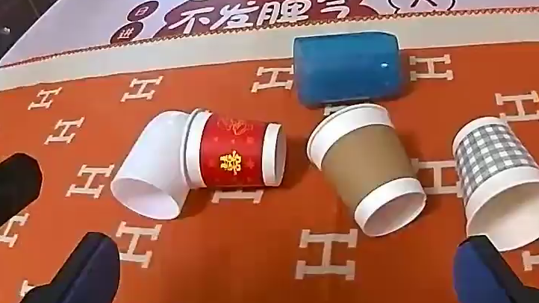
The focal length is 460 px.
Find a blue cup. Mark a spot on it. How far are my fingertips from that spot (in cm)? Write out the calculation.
Where the fingertips would meet: pixel (291, 247), depth ~ 12.9 cm
Blue cup: pixel (346, 68), depth ~ 43.5 cm
Ahead = object depth - fingertip depth = 43.5 - 12.9 = 30.6 cm
Right of the fingertips ~ 5.5 cm
Down from the fingertips ~ -8.8 cm
Total distance = sqrt(ahead**2 + right**2 + down**2) = sqrt(30.6**2 + 5.5**2 + (-8.8)**2) = 32.3 cm
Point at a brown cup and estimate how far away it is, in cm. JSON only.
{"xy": [368, 169], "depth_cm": 32.3}
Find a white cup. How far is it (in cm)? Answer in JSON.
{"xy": [151, 167], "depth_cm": 37.2}
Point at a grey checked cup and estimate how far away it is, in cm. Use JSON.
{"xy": [506, 183], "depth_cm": 27.3}
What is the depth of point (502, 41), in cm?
48.2
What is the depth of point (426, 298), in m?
0.297
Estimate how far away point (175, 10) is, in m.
0.702
